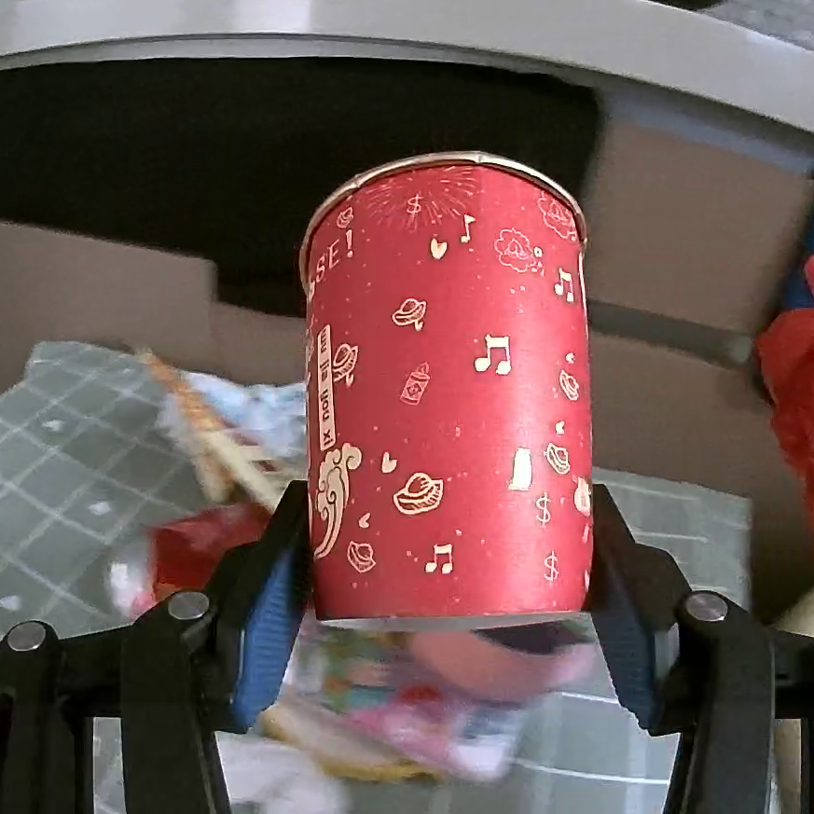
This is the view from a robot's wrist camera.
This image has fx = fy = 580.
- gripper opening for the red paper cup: 2.0 inches
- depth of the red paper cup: 3.6 inches
